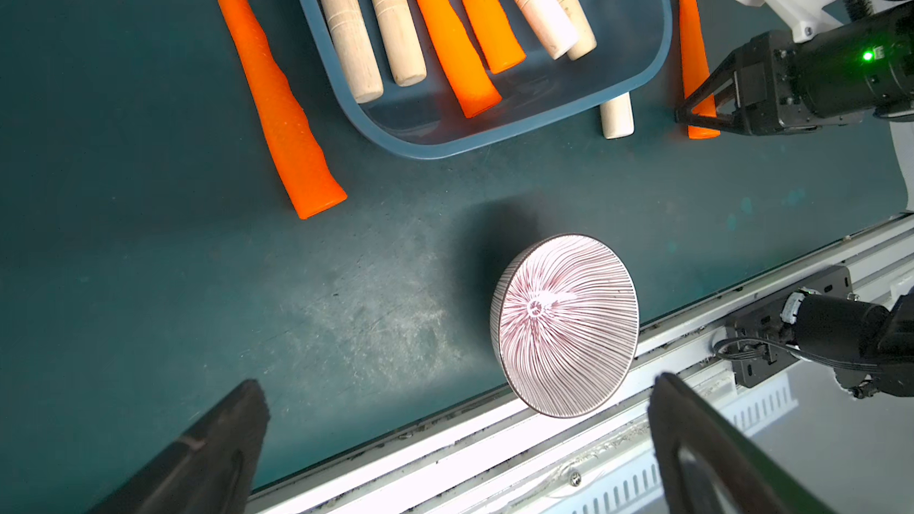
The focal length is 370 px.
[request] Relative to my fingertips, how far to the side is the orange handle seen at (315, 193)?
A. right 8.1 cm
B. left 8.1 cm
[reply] B
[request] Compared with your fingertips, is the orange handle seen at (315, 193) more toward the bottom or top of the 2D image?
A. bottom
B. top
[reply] B
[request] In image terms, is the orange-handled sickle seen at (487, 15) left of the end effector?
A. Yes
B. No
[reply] B
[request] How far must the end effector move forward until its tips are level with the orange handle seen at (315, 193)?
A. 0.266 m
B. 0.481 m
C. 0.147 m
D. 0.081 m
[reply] C
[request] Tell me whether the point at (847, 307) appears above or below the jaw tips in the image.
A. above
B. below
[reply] A
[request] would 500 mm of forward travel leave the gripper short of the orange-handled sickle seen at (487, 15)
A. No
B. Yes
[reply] A
